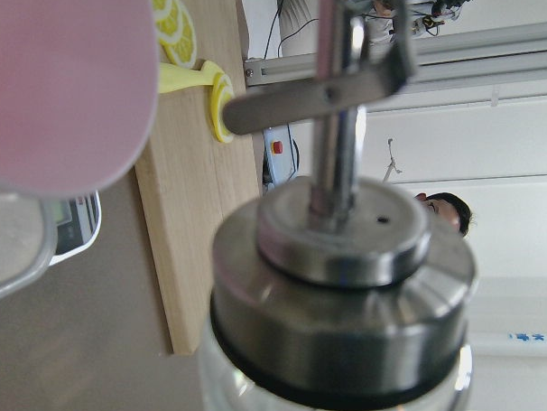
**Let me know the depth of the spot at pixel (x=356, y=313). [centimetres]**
14.2

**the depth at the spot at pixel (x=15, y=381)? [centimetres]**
20.5

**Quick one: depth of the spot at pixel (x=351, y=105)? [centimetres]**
13.8

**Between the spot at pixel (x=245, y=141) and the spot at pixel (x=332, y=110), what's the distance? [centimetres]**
37.0

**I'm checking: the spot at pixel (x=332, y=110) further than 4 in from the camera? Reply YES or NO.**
YES

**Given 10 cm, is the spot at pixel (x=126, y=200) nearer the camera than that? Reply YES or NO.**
NO

